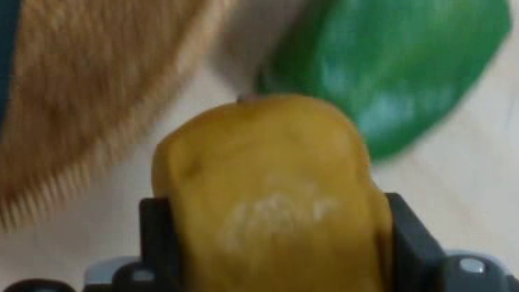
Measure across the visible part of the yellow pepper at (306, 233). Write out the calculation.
Actual size ≈ 4.3 cm
Opposite edges: (180, 241), (392, 228)
Size in the image = sqrt((392 - 180)^2 + (241 - 228)^2) = 212 px
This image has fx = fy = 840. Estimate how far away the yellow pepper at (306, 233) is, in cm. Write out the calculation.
Depth = focal length * actual size / size in the image = 840 * 4.3 / 212 = 17.0 cm
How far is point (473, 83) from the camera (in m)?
0.287
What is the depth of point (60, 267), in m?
0.316
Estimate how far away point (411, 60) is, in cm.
28.0
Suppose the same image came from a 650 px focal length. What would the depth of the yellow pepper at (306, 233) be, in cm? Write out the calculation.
Depth = focal length * actual size / size in the image = 650 * 4.3 / 212 = 13.2 cm
